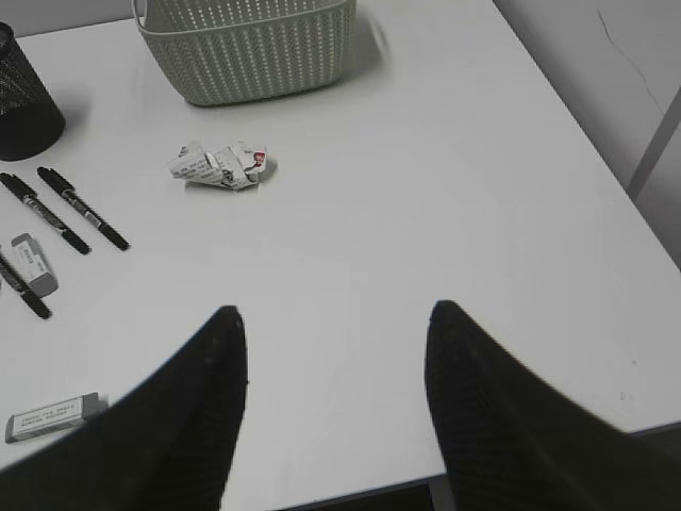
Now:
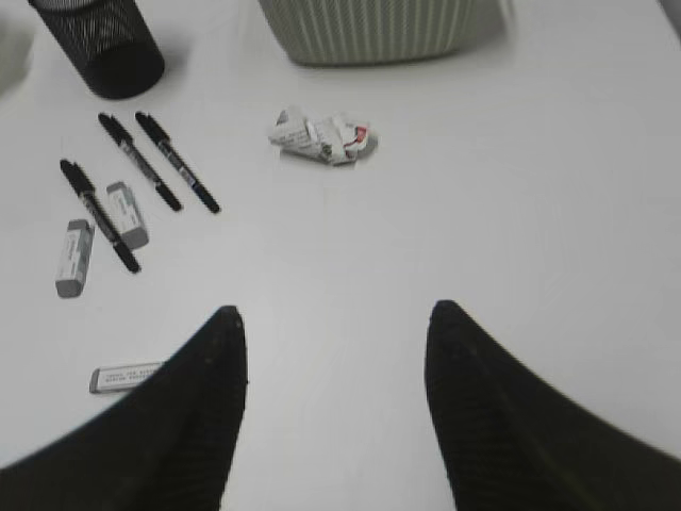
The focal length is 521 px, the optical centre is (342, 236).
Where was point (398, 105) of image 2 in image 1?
[293, 132]
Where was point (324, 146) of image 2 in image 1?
[225, 172]
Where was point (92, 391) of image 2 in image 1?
[7, 440]
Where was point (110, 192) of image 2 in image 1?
[15, 244]
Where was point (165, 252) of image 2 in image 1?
[75, 294]
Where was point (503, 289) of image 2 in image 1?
[404, 275]
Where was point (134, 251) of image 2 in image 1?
[44, 298]
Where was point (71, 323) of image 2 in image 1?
out of view
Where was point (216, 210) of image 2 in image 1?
[125, 247]
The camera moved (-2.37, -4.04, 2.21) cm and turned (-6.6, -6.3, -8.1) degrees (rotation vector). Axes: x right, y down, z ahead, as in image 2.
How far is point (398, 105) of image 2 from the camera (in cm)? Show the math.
Same point in image 1: (293, 132)
Lens distortion: small
Corrected for the turn = (293, 132) rotated by (6.6, 6.3, 8.1) degrees = (370, 66)
Shift in y = 66 - 105 = -39 px
Pixels from centre = 66 - 236 = -170 px
Depth = (focal length * move down - pixels from centre * move ahead) / shift = (521 * (-4.04) - (-170) * 2.21) / (-39) = (-2104.84 - (-375.7)) / (-39) = -1729.14 / (-39) = 44.3 cm
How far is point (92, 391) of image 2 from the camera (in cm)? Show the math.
Same point in image 1: (7, 440)
Lens distortion: small
Corrected for the turn = (7, 440) rotated by (6.6, 6.3, 8.1) degrees = (73, 323)
Shift in y = 323 - 391 = -68 px
Pixels from centre = 323 - 236 = 87 px
Depth = (focal length * move down - pixels from centre * move ahead) / shift = (521 * (-4.04) - 87 * 2.21) / (-68) = (-2104.84 - 192.27) / (-68) = -2297.11 / (-68) = 33.8 cm
